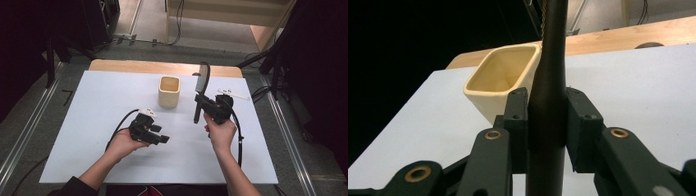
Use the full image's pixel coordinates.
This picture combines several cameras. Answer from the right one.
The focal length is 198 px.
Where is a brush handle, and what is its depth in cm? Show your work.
Position in the image: (547, 68)
Edges: (528, 107), (566, 109)
Size in pixels = sqrt((566 - 528)^2 + (109 - 107)^2) = 38 px
Actual size: about 1.8 cm
Distance = focal length * actual size / size in pixels = 198 * 1.8 / 38 = 9.4 cm
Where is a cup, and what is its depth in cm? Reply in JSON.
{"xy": [502, 85], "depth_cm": 28.2}
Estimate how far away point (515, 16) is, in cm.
141.8
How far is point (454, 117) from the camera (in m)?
0.397
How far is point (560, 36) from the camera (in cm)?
9.0
